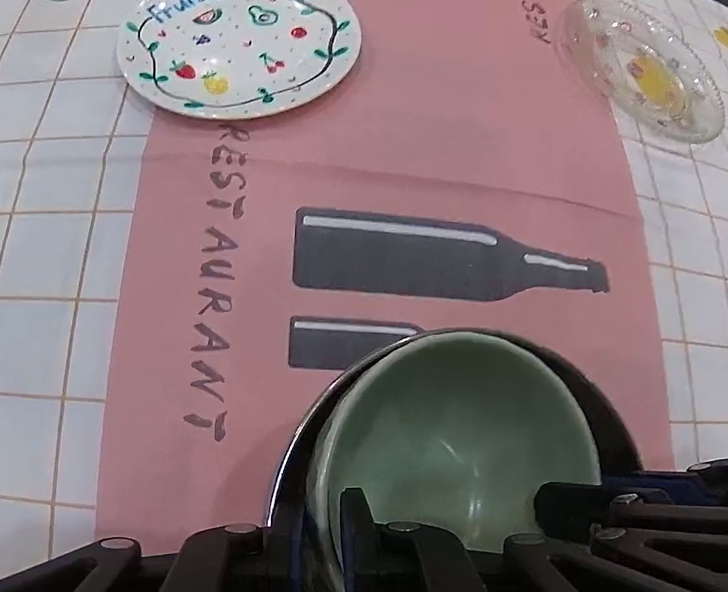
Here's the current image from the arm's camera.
Input: Now determine: the spot at pixel (596, 38) or the spot at pixel (7, 545), which is farther from the camera?
Output: the spot at pixel (596, 38)
Input: distance camera the spot at pixel (141, 380)
A rough figure will do. Don't use digits.
Output: twenty-five centimetres
Input: Say the depth of the spot at pixel (298, 105). A rough figure will do. Don't use digits.
Output: thirty centimetres
